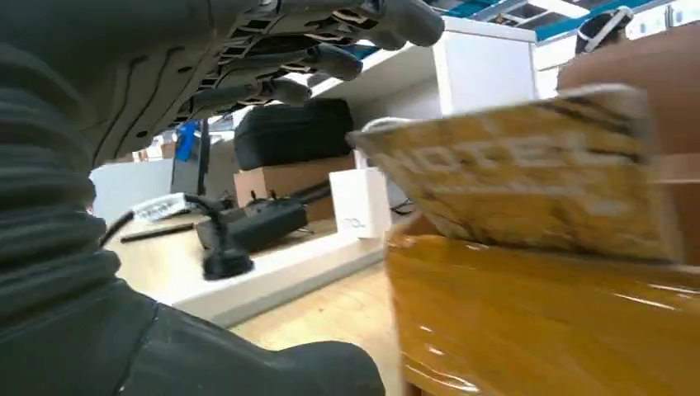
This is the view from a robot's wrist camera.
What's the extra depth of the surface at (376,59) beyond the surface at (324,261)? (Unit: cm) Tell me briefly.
22.4 centimetres behind.
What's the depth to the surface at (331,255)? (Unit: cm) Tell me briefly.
Maybe 31.6 centimetres.
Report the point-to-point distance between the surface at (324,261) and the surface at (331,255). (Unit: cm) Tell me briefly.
Looks like 0.9 centimetres.
